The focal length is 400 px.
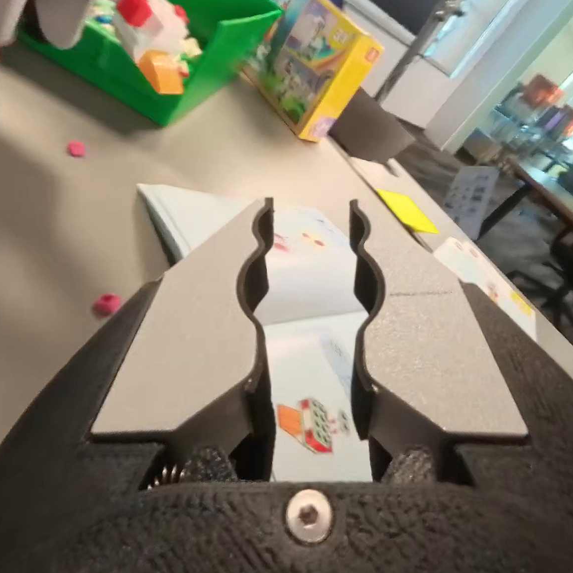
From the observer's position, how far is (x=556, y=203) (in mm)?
1900

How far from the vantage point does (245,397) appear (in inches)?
2.92

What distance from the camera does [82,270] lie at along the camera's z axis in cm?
21.2

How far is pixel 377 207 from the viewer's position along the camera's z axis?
480mm

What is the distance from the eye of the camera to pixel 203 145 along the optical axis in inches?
14.15

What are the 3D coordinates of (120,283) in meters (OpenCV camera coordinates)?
(-0.086, -0.004, 0.217)

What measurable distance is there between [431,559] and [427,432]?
0.78 inches

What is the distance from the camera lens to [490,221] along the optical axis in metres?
2.475

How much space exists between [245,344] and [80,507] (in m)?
0.034

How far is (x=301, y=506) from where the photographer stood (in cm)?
5.6

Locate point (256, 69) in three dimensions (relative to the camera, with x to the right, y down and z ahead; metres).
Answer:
(-0.042, -0.308, 0.534)

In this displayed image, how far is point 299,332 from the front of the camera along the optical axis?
0.829 ft

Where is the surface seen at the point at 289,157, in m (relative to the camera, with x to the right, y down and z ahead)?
(0.004, -0.151, 0.446)

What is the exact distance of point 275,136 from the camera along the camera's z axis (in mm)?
463
